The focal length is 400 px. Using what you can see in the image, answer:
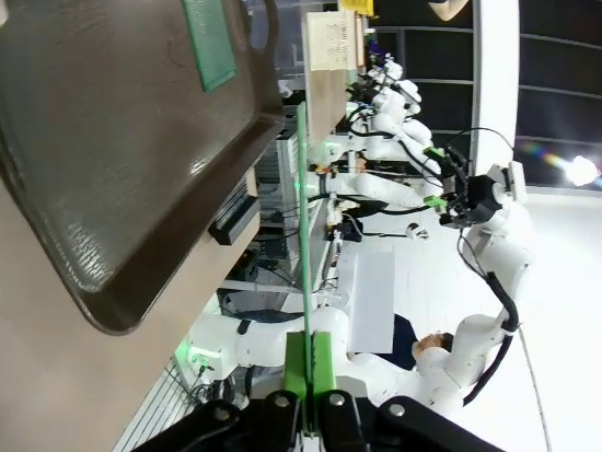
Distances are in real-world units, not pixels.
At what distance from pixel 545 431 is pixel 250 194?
312.9cm

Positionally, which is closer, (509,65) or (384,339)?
(384,339)

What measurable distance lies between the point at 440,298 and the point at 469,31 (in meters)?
3.81

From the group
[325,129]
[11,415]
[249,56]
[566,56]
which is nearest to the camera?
[11,415]

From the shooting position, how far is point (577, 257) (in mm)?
4073

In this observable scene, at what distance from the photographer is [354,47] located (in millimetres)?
1565

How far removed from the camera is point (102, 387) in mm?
465

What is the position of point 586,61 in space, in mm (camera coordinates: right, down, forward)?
(4174, -2450, 4374)

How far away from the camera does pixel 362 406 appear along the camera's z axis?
10.7cm

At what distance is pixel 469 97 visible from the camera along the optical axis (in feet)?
17.39

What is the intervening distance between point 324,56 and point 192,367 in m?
1.34

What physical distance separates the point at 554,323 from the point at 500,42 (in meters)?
3.82

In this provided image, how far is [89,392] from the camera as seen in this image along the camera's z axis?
17.16 inches

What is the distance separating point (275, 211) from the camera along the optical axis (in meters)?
2.13

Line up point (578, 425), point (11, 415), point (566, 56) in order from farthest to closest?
point (566, 56) → point (578, 425) → point (11, 415)

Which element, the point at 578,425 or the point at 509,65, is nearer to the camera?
the point at 578,425

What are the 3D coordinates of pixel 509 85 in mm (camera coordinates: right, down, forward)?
(2987, -2035, 4899)

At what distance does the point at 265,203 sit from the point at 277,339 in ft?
3.78

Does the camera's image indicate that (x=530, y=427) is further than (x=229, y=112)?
Yes

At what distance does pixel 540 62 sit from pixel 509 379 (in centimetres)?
436.1

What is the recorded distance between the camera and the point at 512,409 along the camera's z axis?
9.051 ft

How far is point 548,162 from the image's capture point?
5.21 meters

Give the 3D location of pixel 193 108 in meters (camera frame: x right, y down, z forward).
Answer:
(-0.108, -0.117, 0.375)
